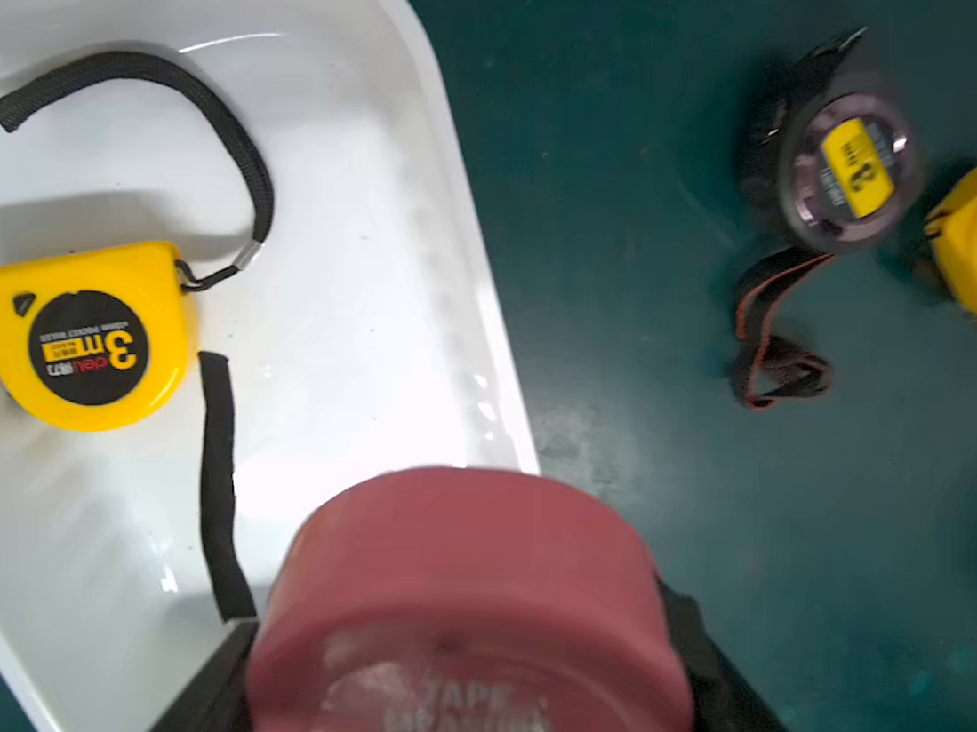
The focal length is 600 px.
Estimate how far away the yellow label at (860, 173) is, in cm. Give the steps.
Real size ≈ 3.2 cm
Edge pixels: (837, 126), (878, 208)
Size in pixels = √((878 - 837)² + (208 - 126)²) = 92 px
Distance from the camera = focal length · real size / size in pixels = 600 · 3.2 / 92 = 20.9 cm
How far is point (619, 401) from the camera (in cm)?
25.6
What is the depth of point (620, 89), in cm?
22.2
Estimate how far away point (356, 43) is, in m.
0.191
